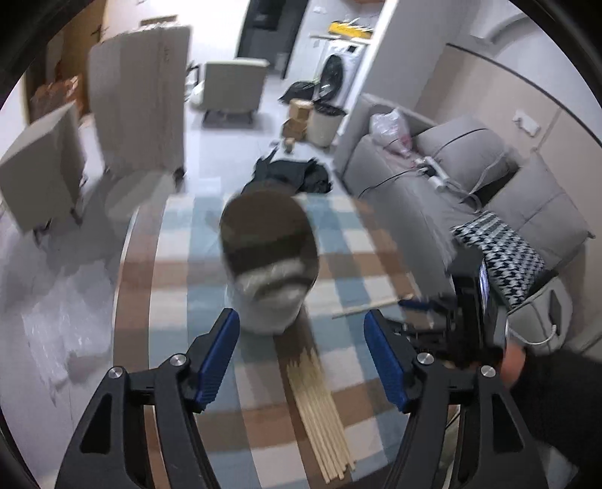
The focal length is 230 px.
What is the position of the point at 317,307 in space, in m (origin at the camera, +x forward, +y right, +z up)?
(0.383, 0.029, -0.085)

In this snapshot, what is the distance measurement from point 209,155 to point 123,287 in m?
1.080

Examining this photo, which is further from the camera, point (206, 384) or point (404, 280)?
point (404, 280)

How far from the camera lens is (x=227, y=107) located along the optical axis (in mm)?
1328

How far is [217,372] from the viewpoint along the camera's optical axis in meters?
0.082

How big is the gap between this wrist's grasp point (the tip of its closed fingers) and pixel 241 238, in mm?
142

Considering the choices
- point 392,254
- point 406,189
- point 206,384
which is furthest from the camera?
point 406,189

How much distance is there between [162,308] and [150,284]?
5.2 cm

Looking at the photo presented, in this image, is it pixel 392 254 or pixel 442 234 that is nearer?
pixel 392 254

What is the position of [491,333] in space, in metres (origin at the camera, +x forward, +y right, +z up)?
(0.174, 0.203, -0.082)

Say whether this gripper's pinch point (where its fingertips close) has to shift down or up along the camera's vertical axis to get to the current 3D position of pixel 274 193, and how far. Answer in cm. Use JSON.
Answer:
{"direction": "up", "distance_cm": 10.7}

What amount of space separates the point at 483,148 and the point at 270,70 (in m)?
3.711

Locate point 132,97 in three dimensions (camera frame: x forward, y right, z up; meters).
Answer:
(0.481, -0.564, 0.535)

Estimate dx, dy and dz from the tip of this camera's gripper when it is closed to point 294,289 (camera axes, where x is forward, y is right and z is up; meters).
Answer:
(0.144, -0.006, -0.004)

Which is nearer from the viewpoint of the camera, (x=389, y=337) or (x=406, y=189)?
(x=389, y=337)

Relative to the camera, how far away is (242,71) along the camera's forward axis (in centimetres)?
111.5

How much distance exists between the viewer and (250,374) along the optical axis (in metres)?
0.292

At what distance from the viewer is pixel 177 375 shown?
0.217 ft

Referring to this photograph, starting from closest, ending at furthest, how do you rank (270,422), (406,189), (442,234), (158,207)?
(270,422), (158,207), (442,234), (406,189)

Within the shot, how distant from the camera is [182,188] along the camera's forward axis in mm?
954

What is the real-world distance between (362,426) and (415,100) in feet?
6.552

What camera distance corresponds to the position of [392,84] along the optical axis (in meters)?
1.227

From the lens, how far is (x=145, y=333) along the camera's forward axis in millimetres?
278

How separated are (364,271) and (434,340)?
254mm

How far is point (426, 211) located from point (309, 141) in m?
1.089

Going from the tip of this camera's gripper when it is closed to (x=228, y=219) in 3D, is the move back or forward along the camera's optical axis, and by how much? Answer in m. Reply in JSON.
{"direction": "forward", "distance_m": 0.104}

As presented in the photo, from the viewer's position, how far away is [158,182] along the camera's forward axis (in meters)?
0.683
